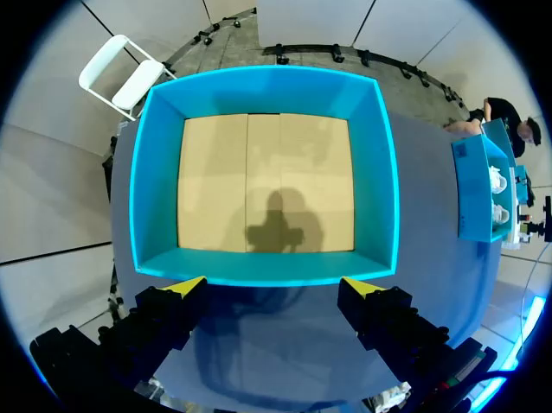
### Does point (231,346) sit beyond the 6 in mark from the camera?
yep

### Quick check: how far is point (215,360) from point (209,72)?
24.6 in

### Is point (209,72) nearer to the point the photo was taken from than point (189,254)?
yep

### I'd like to know the distance between point (270,64) and point (341,206).
56.6 in

### How far away from the viewer does point (295,249) sit?
13.3 in

### How far is point (295,249) away from point (189,254)?
7.7 in

### Say which is more distant from the camera: point (215,360) or point (270,64).
point (270,64)

